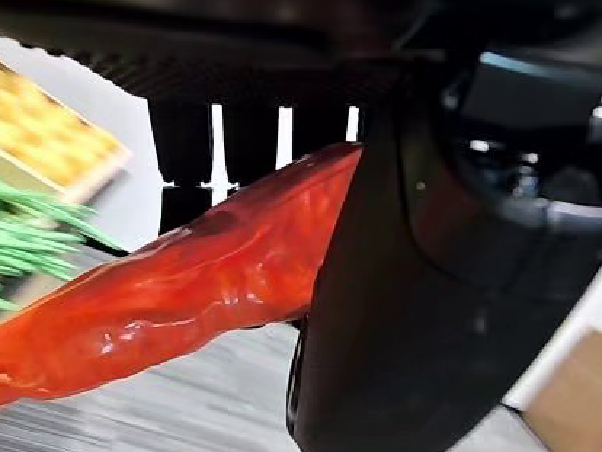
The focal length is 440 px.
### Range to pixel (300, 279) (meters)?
around 0.110m

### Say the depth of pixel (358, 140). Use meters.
around 0.126m

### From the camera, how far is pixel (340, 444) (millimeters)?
around 81mm

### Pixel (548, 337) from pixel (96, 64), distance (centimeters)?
around 7.8cm

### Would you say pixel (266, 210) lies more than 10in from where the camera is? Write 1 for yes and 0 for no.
0

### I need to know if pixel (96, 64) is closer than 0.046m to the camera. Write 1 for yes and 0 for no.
0

